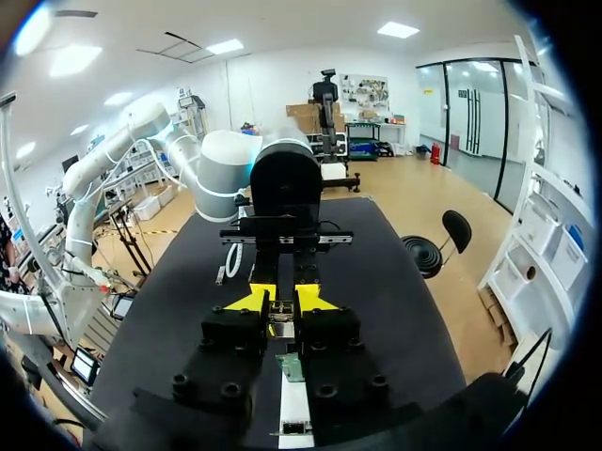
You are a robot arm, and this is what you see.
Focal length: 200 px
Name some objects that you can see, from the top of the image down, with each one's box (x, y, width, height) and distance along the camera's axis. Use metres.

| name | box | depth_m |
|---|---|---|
| white pegboard | [339, 74, 50, 38] | 3.215 |
| cardboard box | [286, 102, 55, 15] | 2.925 |
| cardboard box | [294, 114, 51, 20] | 3.019 |
| red fire extinguisher | [431, 143, 10, 21] | 3.100 |
| white plastic bin | [158, 185, 16, 22] | 2.899 |
| white plastic bin | [134, 196, 27, 25] | 2.521 |
| black office chair | [402, 210, 70, 69] | 0.877 |

